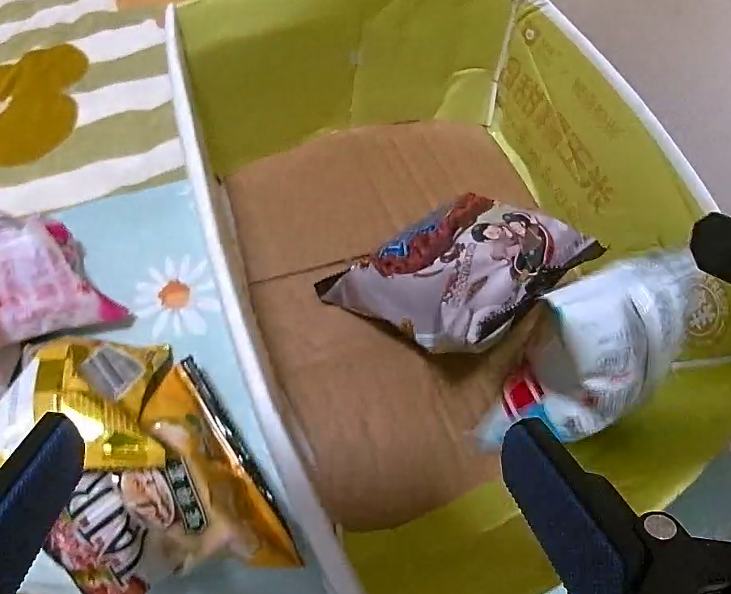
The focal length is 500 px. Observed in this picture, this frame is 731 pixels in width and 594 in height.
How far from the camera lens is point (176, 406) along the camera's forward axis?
0.219m

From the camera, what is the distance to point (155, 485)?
175 mm

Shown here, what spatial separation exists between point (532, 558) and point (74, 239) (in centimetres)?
31.7

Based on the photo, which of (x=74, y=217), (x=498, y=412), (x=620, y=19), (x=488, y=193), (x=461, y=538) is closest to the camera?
(x=461, y=538)

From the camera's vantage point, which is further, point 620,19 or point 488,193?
point 620,19

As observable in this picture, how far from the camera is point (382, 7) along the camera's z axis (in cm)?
28.8

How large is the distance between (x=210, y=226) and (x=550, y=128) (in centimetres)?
26.0

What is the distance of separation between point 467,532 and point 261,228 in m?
0.213

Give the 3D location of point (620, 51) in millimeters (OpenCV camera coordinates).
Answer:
(474, -427, 736)

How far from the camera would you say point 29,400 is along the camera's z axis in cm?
16.3

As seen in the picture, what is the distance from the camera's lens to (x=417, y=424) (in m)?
0.270

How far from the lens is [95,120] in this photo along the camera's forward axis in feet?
1.816

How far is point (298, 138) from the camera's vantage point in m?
0.332

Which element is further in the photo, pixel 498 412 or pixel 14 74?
pixel 14 74

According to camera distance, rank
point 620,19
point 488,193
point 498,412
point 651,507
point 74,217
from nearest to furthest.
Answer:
point 651,507, point 498,412, point 74,217, point 488,193, point 620,19

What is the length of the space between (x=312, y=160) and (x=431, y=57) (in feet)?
0.382

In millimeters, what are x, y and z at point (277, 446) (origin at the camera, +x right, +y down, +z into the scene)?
(-26, 45, 144)

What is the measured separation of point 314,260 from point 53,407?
0.177m

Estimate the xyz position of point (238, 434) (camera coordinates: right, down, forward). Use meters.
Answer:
(-0.068, 0.076, 0.258)

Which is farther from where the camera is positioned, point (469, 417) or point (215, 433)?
point (469, 417)

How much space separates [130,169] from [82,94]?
0.174 m

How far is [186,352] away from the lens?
0.899 ft

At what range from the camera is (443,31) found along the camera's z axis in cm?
31.7
